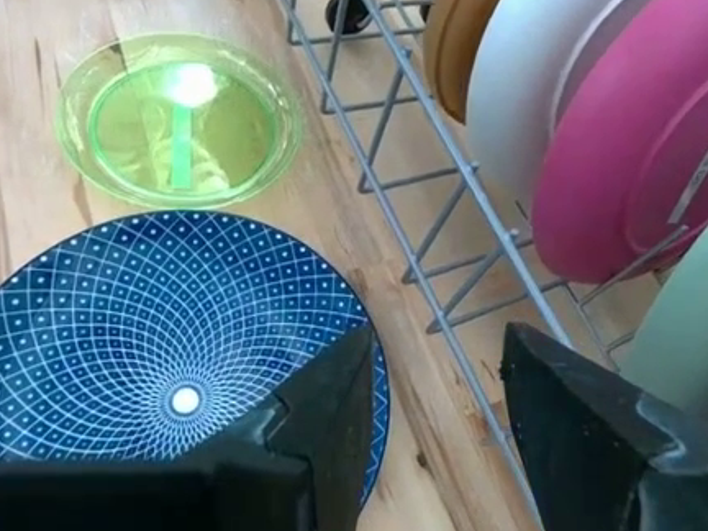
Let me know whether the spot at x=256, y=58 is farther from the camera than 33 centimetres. yes
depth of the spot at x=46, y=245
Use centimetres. 32.1 centimetres
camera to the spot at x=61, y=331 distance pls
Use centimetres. 28.8 centimetres
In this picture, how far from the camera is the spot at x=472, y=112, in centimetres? 28.6 centimetres
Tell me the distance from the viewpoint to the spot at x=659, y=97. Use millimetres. 222 millimetres
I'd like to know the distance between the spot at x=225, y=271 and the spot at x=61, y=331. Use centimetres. 8.9 centimetres
